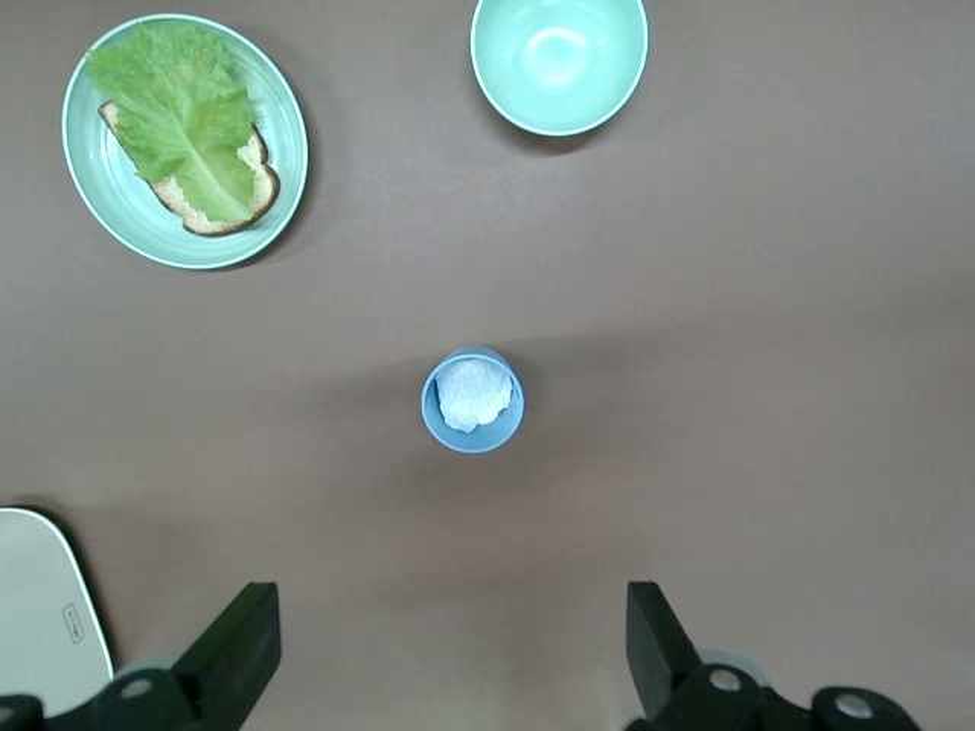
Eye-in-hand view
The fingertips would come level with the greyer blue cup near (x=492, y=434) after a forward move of 0.330 m.
